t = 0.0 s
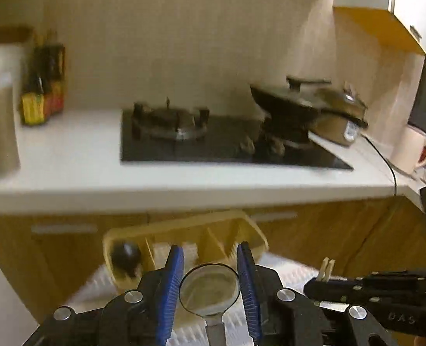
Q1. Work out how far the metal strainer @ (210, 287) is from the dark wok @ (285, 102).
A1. Approx. 691 mm.

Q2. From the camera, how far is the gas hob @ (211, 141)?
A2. Approx. 647 mm.

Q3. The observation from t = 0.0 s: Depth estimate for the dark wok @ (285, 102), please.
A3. Approx. 700 mm.

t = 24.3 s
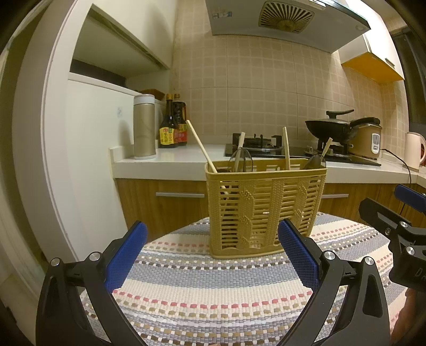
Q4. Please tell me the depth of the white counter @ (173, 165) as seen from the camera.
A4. Approx. 425 mm.

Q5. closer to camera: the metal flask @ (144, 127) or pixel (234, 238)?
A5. Pixel (234, 238).

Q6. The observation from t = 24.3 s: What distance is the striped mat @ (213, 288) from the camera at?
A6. Approx. 187 mm.

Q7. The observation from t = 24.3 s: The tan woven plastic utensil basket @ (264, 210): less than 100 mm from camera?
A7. No.

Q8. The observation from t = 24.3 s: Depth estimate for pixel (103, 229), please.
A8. Approx. 388 mm.

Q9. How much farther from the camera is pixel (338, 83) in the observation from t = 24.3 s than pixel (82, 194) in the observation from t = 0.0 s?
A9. 420 mm.

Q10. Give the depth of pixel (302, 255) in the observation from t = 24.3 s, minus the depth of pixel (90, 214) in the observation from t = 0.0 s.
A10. -323 mm.

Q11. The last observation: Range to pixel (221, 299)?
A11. Approx. 167 mm.

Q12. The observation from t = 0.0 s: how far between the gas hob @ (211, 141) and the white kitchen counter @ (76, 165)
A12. Approx. 358 mm.

